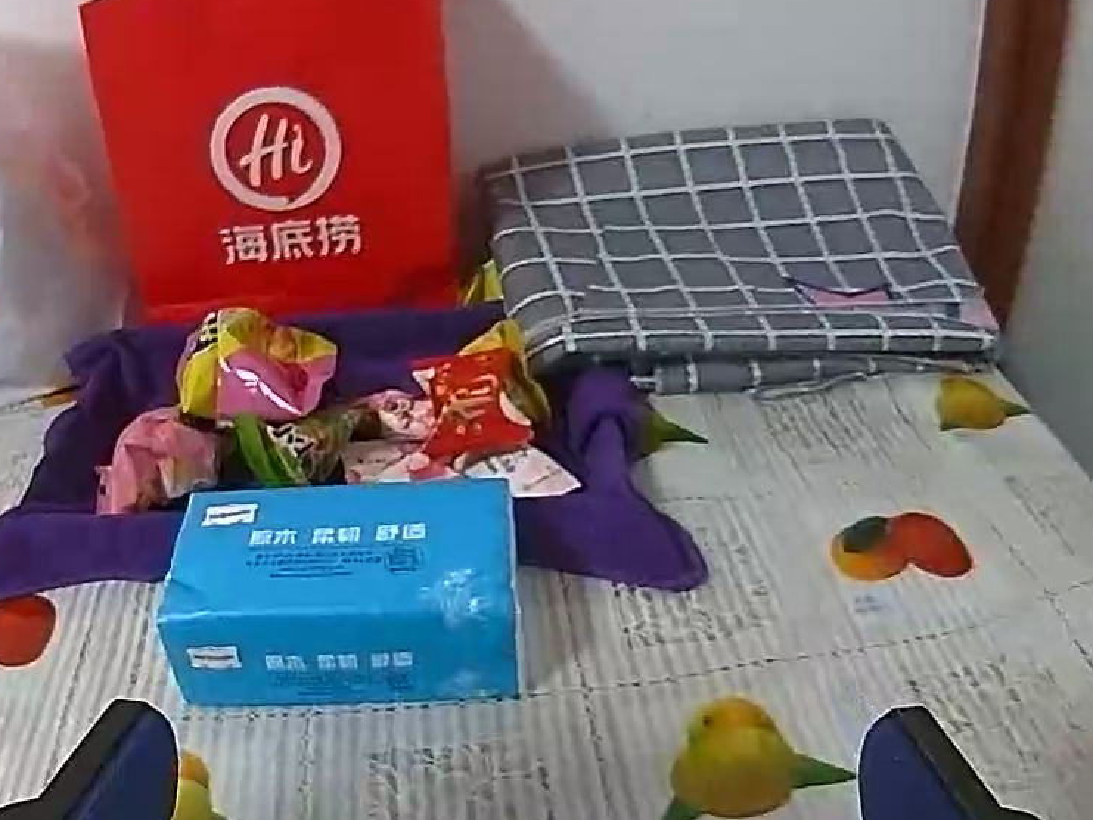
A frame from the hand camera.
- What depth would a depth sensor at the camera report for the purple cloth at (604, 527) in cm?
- roughly 44.0 cm
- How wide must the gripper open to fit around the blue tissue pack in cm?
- roughly 9.7 cm
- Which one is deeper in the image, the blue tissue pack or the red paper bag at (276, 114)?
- the red paper bag
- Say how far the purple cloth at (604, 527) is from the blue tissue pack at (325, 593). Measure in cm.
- roughly 14.4 cm
